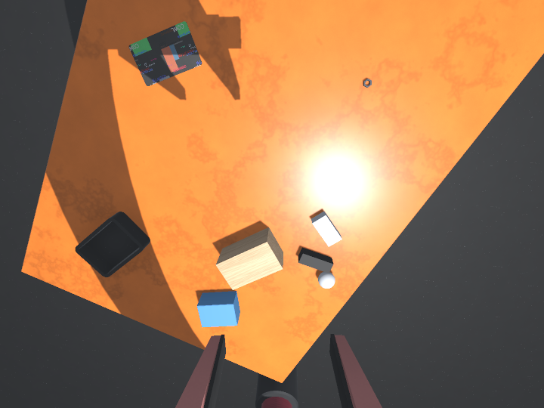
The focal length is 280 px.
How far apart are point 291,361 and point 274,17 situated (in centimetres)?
58.9

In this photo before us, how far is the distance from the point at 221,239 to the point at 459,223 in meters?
1.096

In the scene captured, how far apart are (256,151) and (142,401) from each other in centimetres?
186.6

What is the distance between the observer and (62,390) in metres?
1.637

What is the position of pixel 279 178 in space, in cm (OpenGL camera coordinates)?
(1.2, 3.9, -43.6)

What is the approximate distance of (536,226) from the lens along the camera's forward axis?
1156mm

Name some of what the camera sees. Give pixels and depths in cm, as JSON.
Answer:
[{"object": "block", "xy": [251, 259], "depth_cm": 43.0}, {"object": "card", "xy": [165, 54], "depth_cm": 38.2}, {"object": "tray", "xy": [112, 244], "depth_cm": 48.8}, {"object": "box", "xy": [219, 309], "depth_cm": 48.5}, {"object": "ball", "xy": [326, 279], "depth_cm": 46.6}, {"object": "nut", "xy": [369, 84], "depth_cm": 38.0}]

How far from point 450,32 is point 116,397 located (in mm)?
2159

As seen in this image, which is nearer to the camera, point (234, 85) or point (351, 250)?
point (234, 85)

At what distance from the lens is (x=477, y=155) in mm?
1067

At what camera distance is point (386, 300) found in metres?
1.316

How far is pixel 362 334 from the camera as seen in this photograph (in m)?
1.393

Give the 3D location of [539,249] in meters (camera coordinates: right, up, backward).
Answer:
(1.117, -0.191, -1.191)

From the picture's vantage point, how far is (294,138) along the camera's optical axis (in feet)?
1.358

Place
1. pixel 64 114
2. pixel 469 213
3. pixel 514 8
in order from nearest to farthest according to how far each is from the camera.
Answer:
pixel 514 8 < pixel 64 114 < pixel 469 213

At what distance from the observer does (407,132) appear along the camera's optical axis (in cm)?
40.4

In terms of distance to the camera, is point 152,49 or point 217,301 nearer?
point 152,49

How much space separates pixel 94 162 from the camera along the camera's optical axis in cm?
44.1
